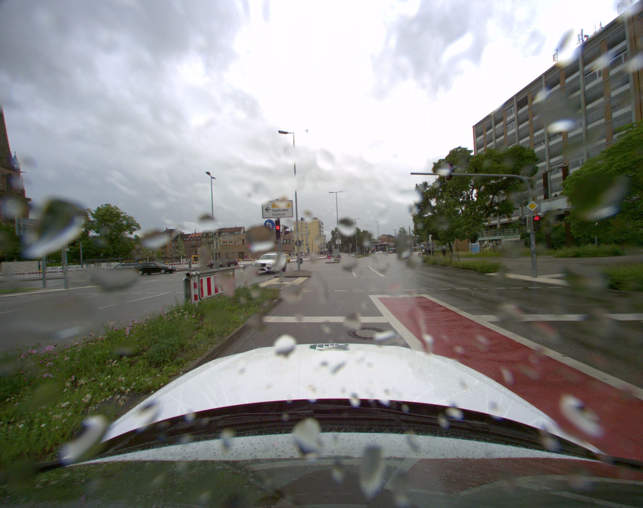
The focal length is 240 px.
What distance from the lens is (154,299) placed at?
887 cm

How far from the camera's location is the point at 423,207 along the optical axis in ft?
164

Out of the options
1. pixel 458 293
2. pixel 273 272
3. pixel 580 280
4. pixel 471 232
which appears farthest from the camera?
pixel 471 232

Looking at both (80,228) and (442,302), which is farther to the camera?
(80,228)

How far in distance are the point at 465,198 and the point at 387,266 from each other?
116 feet

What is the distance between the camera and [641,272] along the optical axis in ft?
25.1

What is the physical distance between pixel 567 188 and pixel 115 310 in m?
21.9

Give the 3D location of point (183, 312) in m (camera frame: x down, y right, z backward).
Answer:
(1.38, -3.36, -5.66)

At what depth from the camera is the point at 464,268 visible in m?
18.8

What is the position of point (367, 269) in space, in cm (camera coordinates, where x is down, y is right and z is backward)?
(155, 395, -2290)

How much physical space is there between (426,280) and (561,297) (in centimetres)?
576

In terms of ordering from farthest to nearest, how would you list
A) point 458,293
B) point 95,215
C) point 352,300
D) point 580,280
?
point 95,215
point 580,280
point 458,293
point 352,300

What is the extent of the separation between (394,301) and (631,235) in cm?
4101

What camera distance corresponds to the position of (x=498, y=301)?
7.09 metres

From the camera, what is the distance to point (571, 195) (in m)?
13.4

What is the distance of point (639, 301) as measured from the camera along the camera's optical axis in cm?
650

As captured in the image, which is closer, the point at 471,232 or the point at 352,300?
the point at 352,300

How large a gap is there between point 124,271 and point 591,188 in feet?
151

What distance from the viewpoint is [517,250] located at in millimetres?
30956

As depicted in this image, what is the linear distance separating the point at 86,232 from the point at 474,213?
106648 mm

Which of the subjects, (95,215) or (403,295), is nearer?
(403,295)

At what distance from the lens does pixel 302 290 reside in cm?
1049

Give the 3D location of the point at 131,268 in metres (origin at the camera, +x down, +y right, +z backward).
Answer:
(2.05, -26.44, -32.67)
